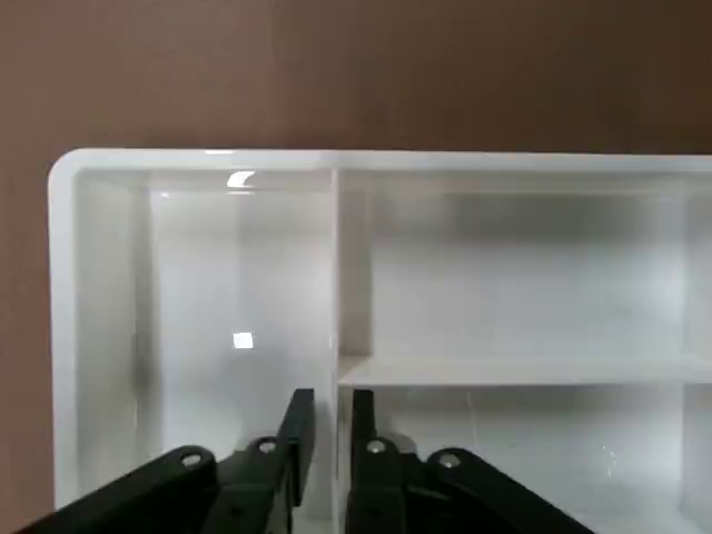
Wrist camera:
Input: how far the pale cream plastic partition at <467, 278> from the spot at pixel <353, 394>
Answer in mm.
Output: 63
Input: how far is it the spot at pixel <257, 294> to the spot at pixel <378, 329>
Answer in mm.
Output: 49
Input: Is the spot at pixel <353, 394> less than 80 millimetres out from the lens? Answer yes or no.
Output: No.
Input: need distance the spot at pixel <656, 221> to the spot at pixel <239, 88>
Answer in mm.
Output: 171
Input: does the camera sit more than 300 millimetres from the spot at pixel <656, 221>
Answer yes or no.
Output: No.
Input: Tell me how far into the scene the pale cream plastic partition at <467, 278> sits, measured from the camera. Answer in mm.
Output: 168
